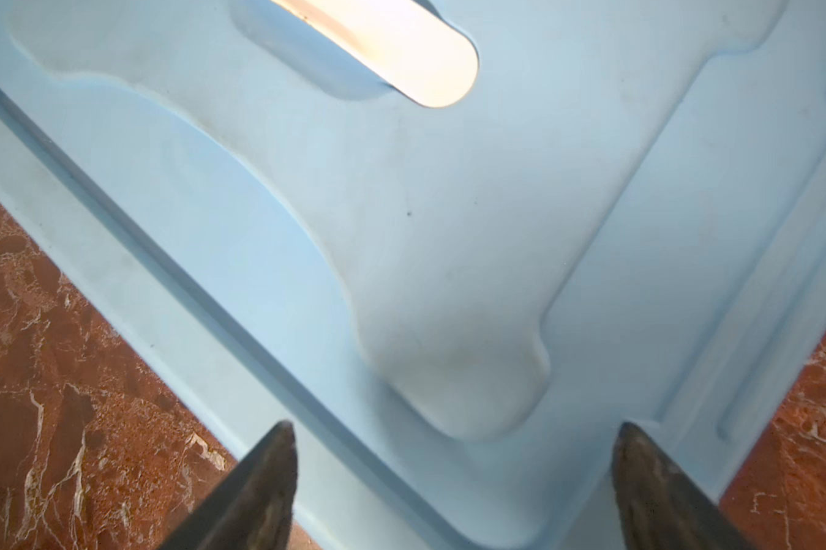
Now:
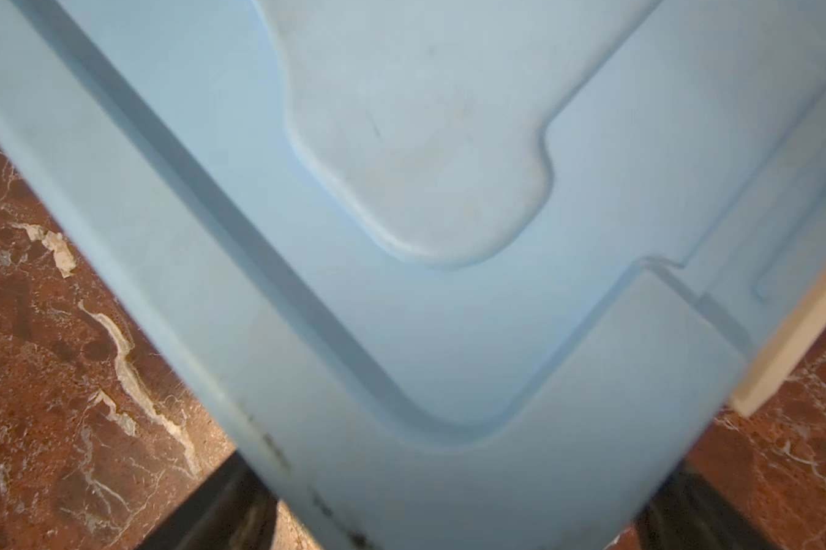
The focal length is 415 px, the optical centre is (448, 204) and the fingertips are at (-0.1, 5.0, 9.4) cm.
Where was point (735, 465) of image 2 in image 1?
[763, 453]
